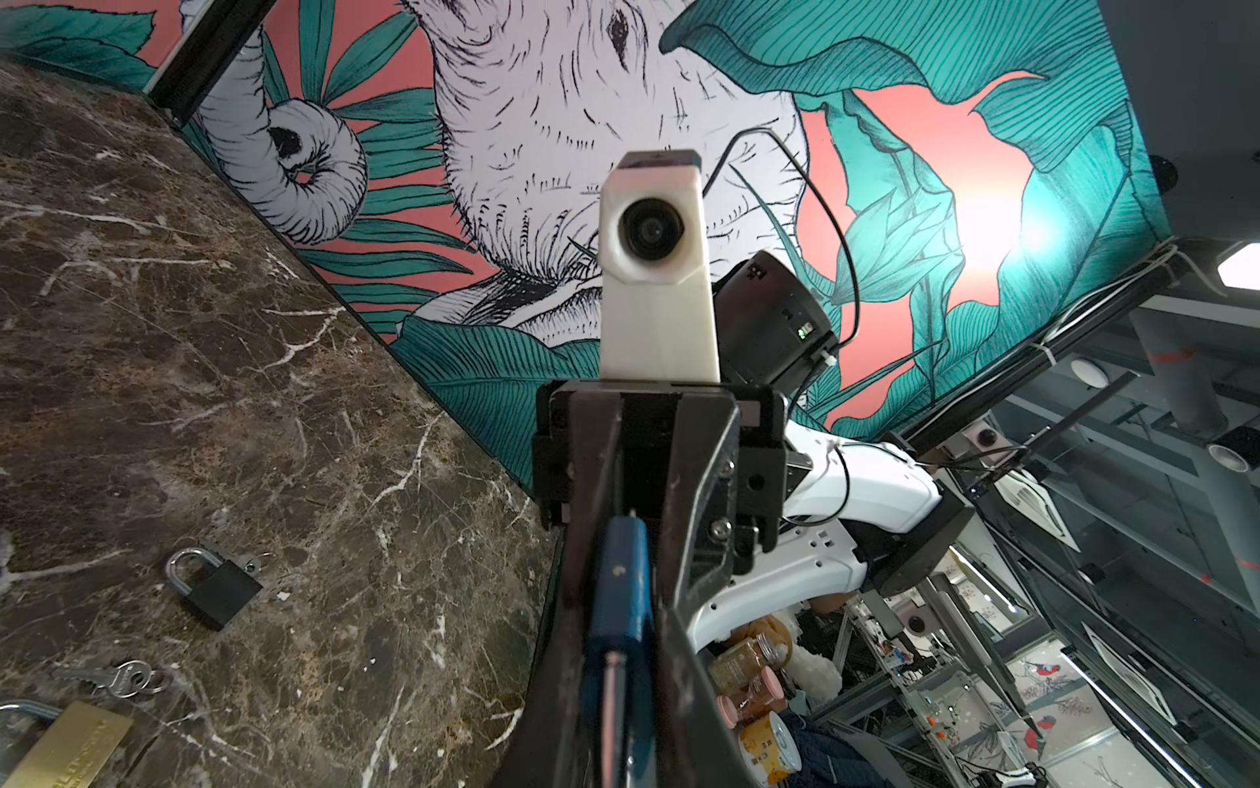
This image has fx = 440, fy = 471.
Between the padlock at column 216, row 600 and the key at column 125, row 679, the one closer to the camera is the key.
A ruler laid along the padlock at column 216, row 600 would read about 54 mm.
